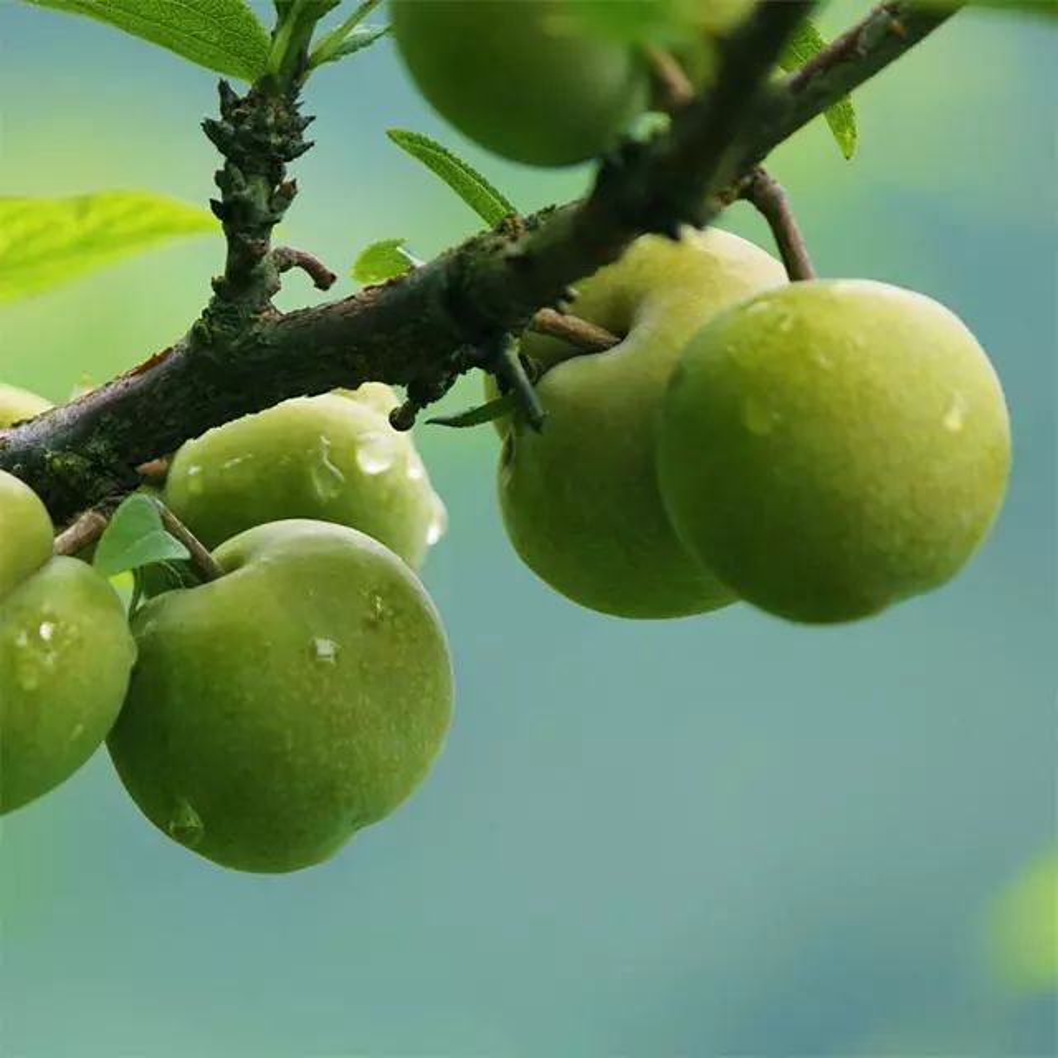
the small twig at (781, 222) longest dimension (cm) = 1.4
the green leaf at (842, 106) depth value (cm) = 35.0
the yellow-green plum at (612, 432) span (cm) = 4.7
estimated depth of the yellow-green plum at (612, 432) (cm) = 34.7
the green leaf at (842, 106) breadth (cm) = 0.8
